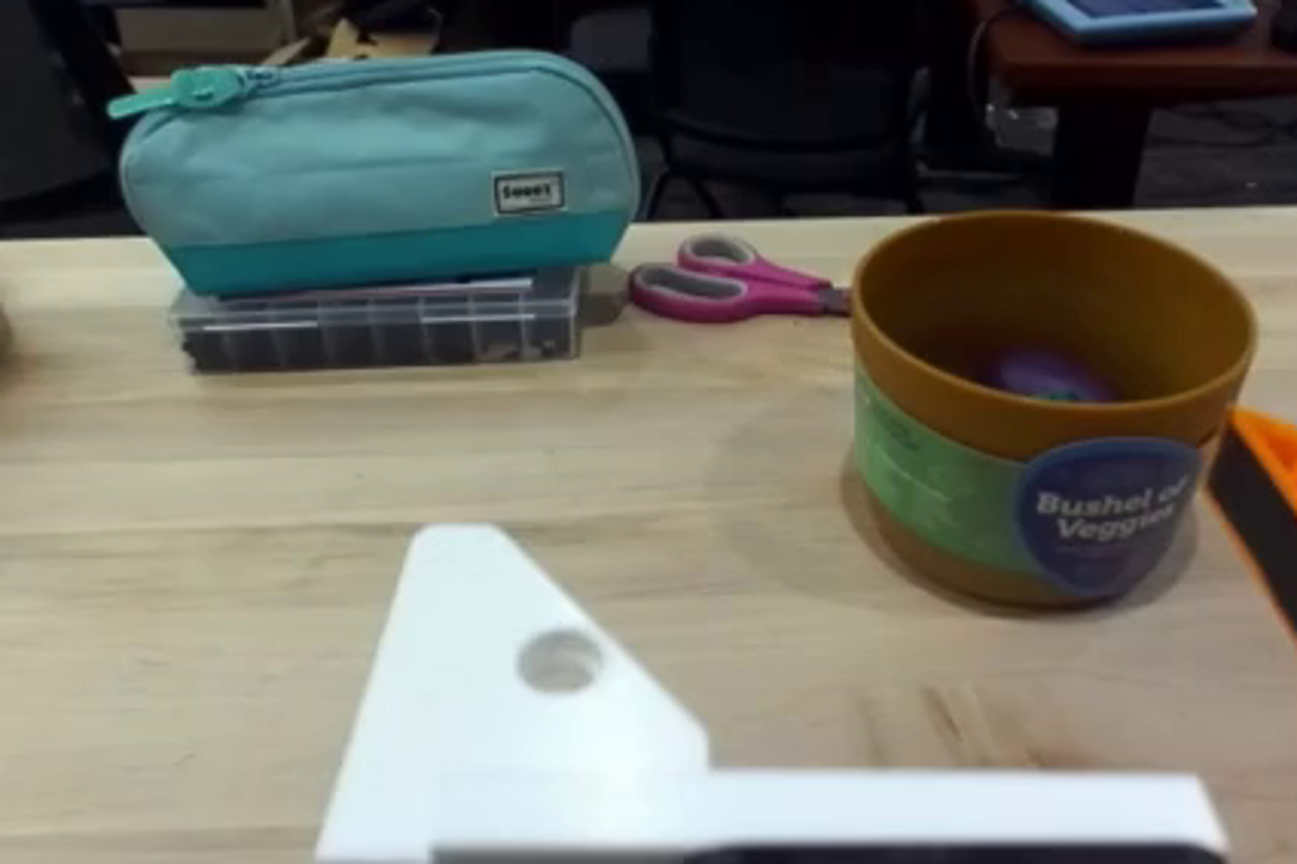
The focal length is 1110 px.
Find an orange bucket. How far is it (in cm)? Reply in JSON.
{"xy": [1029, 490], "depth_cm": 35.6}
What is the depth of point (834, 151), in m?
1.890
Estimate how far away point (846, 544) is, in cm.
42.6
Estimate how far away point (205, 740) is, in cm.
35.2
